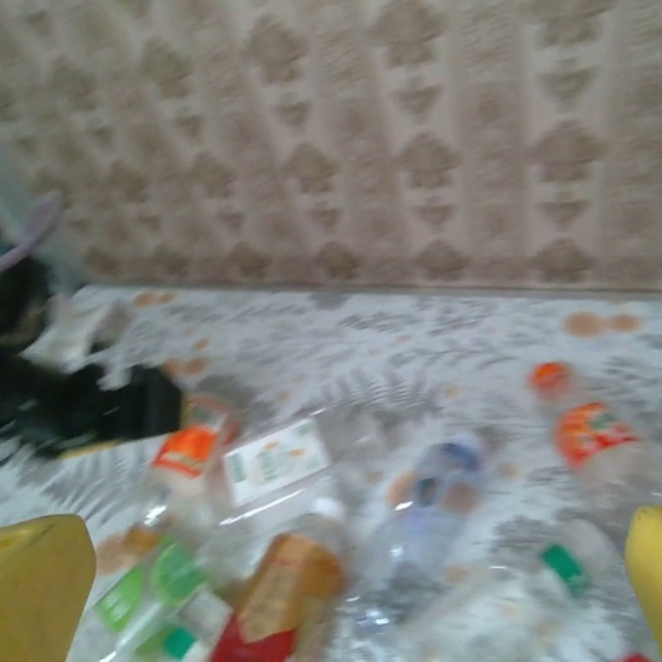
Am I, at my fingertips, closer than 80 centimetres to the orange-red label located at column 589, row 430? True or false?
true
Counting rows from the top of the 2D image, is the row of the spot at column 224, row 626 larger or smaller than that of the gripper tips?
larger
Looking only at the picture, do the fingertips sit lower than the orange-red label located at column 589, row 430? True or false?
true
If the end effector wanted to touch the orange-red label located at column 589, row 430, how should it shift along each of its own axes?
right: 18.8 centimetres; down: 17.9 centimetres; forward: 27.9 centimetres
